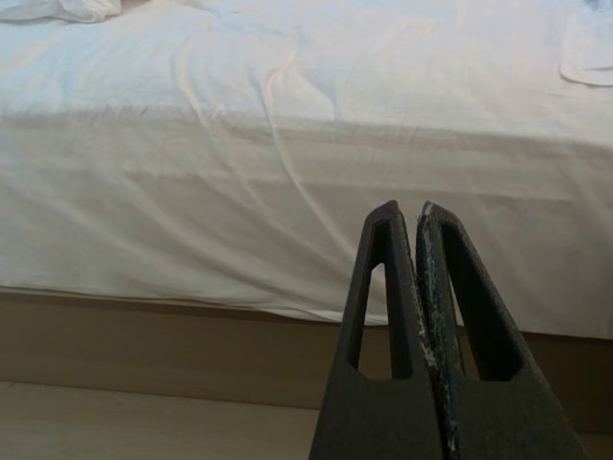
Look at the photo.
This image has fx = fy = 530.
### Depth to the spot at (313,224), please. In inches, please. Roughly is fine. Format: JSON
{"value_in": 21}

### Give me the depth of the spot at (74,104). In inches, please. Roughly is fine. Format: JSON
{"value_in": 23}

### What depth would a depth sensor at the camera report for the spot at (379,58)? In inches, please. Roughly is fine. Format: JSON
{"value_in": 22}

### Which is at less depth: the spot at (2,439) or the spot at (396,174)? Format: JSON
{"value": "spot at (396,174)"}

